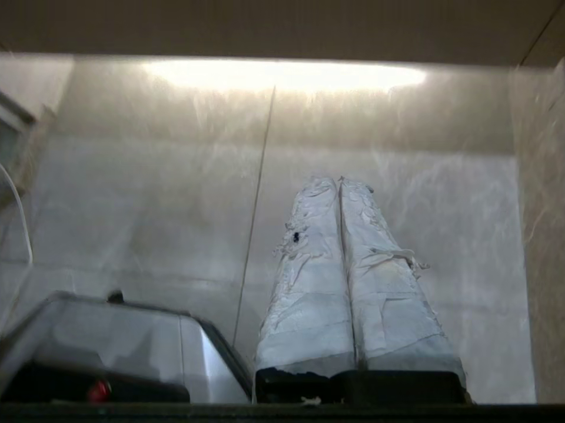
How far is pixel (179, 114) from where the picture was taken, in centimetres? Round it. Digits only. 96
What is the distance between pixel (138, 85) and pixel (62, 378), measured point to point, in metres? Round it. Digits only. 0.74
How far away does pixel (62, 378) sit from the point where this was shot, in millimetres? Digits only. 545
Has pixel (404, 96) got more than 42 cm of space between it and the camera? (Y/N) Y
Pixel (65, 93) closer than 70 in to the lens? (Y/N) Y
